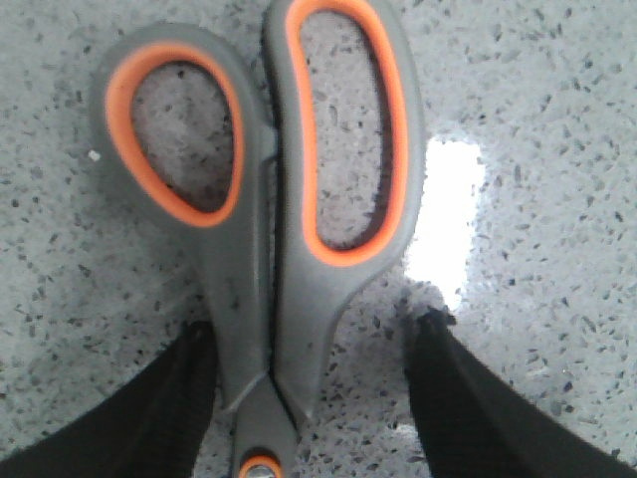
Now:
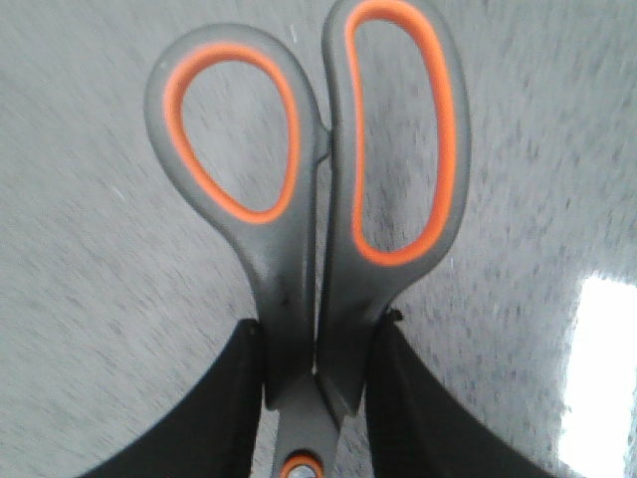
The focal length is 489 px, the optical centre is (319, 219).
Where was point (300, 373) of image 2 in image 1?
moved
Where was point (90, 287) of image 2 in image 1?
out of view
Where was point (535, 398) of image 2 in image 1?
[555, 311]
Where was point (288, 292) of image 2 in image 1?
moved
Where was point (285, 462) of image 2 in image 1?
moved
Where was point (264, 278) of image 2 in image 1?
moved
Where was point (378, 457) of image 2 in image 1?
on the gripper
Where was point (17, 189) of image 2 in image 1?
out of view
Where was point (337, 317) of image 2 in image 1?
moved
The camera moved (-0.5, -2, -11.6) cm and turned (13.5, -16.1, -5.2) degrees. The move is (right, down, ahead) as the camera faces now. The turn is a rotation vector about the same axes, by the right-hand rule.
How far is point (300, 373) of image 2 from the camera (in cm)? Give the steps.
Same point in image 1: it moved, so can't triangulate
Depth by eye ≈ 11.5 cm
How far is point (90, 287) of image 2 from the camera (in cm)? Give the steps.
Same point in image 1: out of view, so can't triangulate
Depth by eye ≈ 28.4 cm
